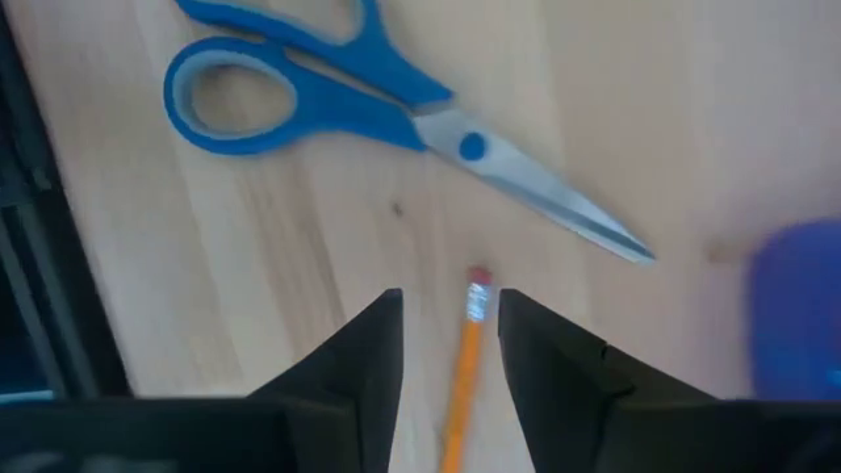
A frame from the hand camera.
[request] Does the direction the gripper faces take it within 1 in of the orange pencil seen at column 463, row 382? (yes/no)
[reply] no
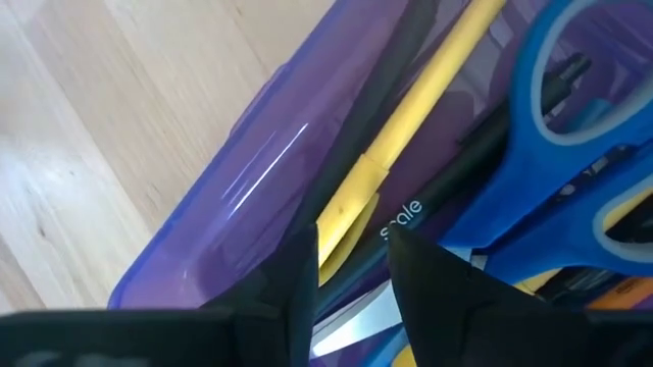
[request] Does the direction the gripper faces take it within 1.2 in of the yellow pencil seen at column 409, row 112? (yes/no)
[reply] no
